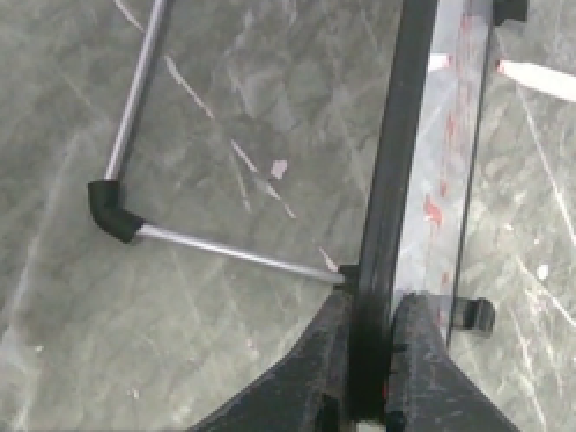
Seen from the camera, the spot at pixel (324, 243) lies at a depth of 31.8 cm.
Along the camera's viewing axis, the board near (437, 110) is 15.7 cm out.
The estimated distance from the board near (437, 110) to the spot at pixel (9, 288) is 18.0 cm.
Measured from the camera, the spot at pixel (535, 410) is 33.9 cm away.
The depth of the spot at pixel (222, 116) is 31.3 cm.
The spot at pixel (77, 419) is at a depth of 27.5 cm.
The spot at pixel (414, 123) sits 14.3 cm from the camera.
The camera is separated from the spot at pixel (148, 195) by 29.8 cm.
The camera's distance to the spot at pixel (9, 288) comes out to 27.6 cm.
